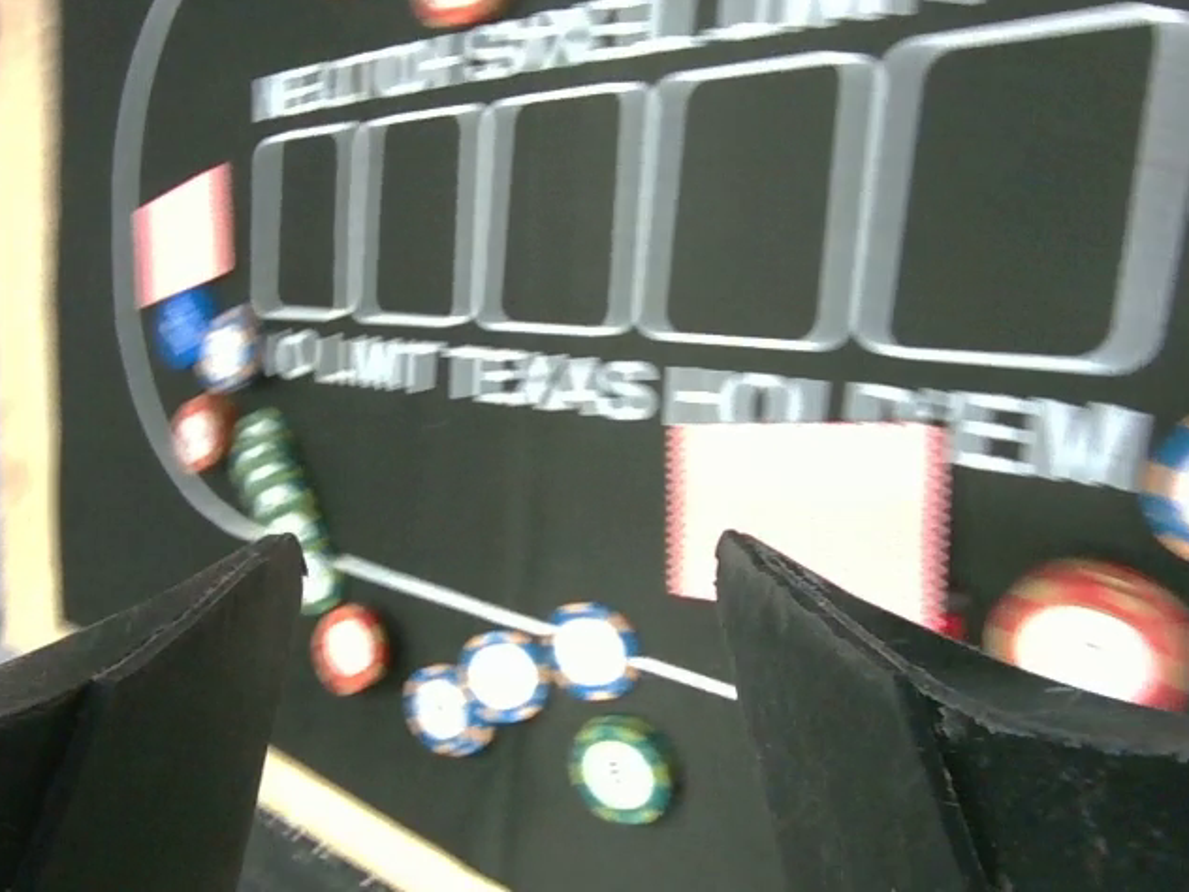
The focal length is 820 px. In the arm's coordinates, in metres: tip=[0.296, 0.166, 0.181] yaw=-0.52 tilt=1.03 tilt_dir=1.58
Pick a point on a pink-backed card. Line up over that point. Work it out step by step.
Pink-backed card: pixel (830, 492)
Going straight down, the gripper lands at: (812, 539)
Offset right in the image ≈ 0.006 m
Offset up in the image ≈ 0.015 m
Image right, in the arm's axes = (cos(yaw), sin(yaw)) = (cos(-0.52), sin(-0.52)) = (0.868, -0.497)
Image up, in the arm's axes = (-sin(yaw), cos(yaw)) = (0.497, 0.868)
Move = offset right · image right + offset up · image up = 0.006 · (0.868, -0.497) + 0.015 · (0.497, 0.868) = (0.013, 0.010) m
Goal = tip + move = (0.296, 0.166) + (0.013, 0.010) = (0.309, 0.176) m
Length of the move = √(0.013² + 0.010²) = 0.016 m
Lined up before the move (within 0.02 m)? 0.016 < 0.02, so yes
